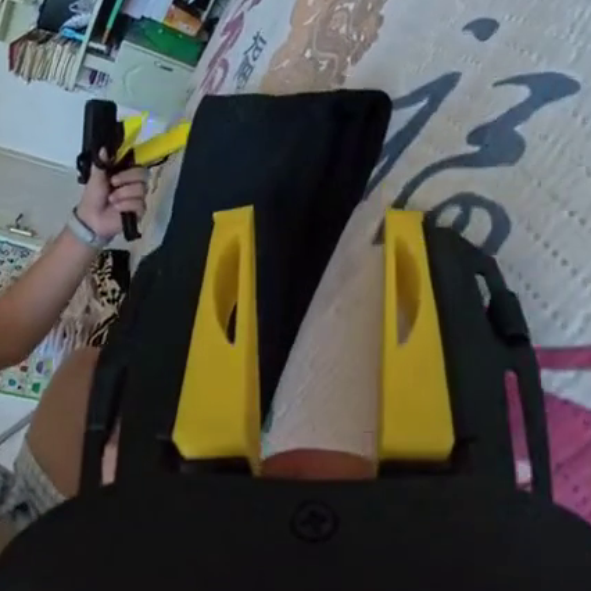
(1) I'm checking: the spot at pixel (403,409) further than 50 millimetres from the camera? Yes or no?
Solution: yes
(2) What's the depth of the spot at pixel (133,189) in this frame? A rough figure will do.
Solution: I'd say 474 millimetres.
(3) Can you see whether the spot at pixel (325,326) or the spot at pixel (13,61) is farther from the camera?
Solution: The spot at pixel (13,61), it's more distant.
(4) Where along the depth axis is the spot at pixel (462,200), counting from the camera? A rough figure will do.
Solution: 122 millimetres from the camera.
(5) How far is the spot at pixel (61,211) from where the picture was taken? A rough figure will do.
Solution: That's 2329 millimetres.
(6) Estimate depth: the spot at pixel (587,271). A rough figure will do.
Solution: 84 millimetres.
